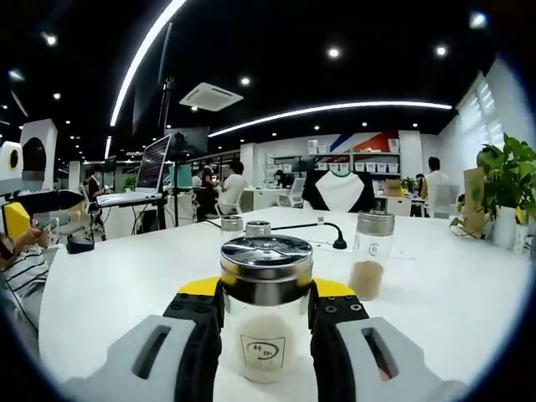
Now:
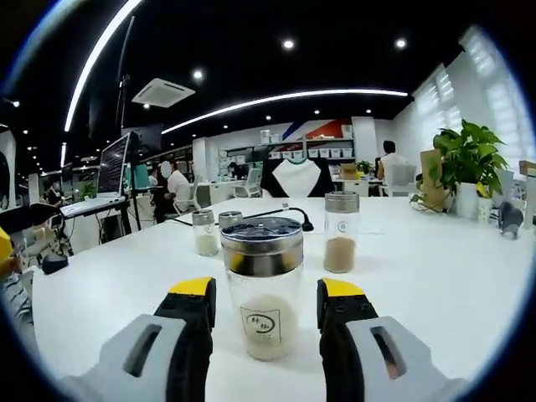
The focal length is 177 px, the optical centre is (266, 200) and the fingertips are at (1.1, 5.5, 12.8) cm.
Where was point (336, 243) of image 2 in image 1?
[364, 267]
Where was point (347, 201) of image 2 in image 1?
[381, 223]
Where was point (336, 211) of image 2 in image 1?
[368, 233]
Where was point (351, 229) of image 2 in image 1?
[382, 253]
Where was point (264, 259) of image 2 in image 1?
[268, 287]
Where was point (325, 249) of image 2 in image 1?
[352, 272]
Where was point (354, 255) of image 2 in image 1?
[381, 282]
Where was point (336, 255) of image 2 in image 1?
[362, 280]
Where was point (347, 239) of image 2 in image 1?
[376, 264]
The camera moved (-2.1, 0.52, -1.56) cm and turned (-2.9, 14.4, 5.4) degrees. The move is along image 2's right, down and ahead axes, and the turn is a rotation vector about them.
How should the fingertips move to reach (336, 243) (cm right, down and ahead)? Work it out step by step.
In image 1: (364, 267)
Lens distortion: too large to triangulate
Depth ≈ 24.3 cm
Right of the camera ≈ 10.3 cm
Down from the camera ≈ 6.4 cm
From the fingertips = (right, down, depth) - fingertips = (10.3, 6.4, 24.3) - (1.1, 5.5, 12.8) = (9.2, 0.9, 11.5) cm
Would the fingertips close on that exact spot? no
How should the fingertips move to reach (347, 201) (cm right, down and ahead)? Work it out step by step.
In image 1: (381, 223)
Lens distortion: too large to triangulate
Depth ≈ 22.8 cm
Right of the camera ≈ 11.3 cm
Down from the camera ≈ 0.1 cm
From the fingertips = (right, down, depth) - fingertips = (11.3, 0.1, 22.8) - (1.1, 5.5, 12.8) = (10.2, -5.4, 10.0) cm
Would the fingertips close on that exact spot? no
